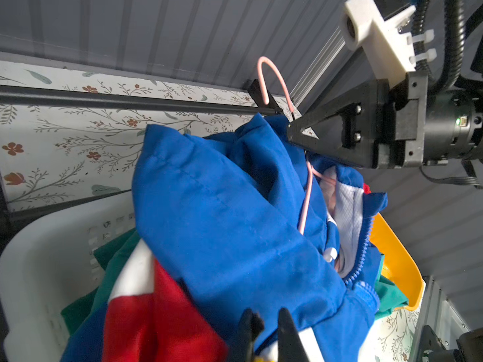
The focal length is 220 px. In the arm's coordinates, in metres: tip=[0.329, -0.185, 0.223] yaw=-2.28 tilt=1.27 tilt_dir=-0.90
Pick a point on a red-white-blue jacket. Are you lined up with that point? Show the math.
Red-white-blue jacket: pixel (222, 218)
Going straight down, the gripper lands at: (261, 321)
Offset right in the image ≈ -0.022 m
Offset up in the image ≈ 0.044 m
Image right, in the arm's axes = (cos(yaw), sin(yaw)) = (cos(-2.28), sin(-2.28)) = (-0.651, -0.759)
Image up, in the arm's axes = (-sin(yaw), cos(yaw)) = (0.759, -0.651)
Move = offset right × image right + offset up × image up = -0.022 × (-0.651, -0.759) + 0.044 × (0.759, -0.651) = (0.048, -0.012) m
Target = tip + move = (0.329, -0.185) + (0.048, -0.012) = (0.377, -0.197) m
Distance to move = √(0.048² + (-0.012)²) = 0.049 m
Lined up (within 0.02 m)? 0.049 ≥ 0.02, so no
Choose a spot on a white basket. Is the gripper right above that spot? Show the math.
White basket: pixel (35, 257)
Going straight down, the gripper lands at: (261, 321)
Offset right in the image ≈ -0.110 m
Offset up in the image ≈ 0.042 m
Image right, in the arm's axes = (cos(yaw), sin(yaw)) = (cos(-2.28), sin(-2.28)) = (-0.651, -0.759)
Image up, in the arm's axes = (-sin(yaw), cos(yaw)) = (0.759, -0.651)
Move = offset right × image right + offset up × image up = -0.110 × (-0.651, -0.759) + 0.042 × (0.759, -0.651) = (0.103, 0.056) m
Target = tip + move = (0.329, -0.185) + (0.103, 0.056) = (0.432, -0.129) m
Distance to move = √(0.103² + 0.056²) = 0.117 m
Lined up (within 0.02 m)? 0.117 ≥ 0.02, so no
